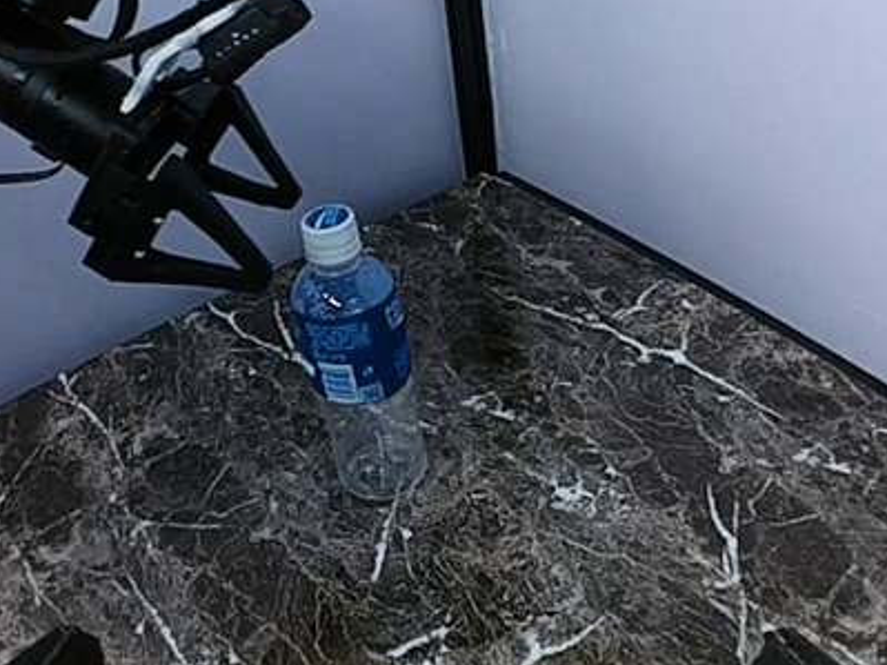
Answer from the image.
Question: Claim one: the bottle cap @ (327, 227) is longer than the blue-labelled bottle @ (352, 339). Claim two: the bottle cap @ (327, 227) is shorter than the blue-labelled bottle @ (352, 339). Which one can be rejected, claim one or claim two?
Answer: claim one

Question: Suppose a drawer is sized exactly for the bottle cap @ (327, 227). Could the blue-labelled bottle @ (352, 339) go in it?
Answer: no

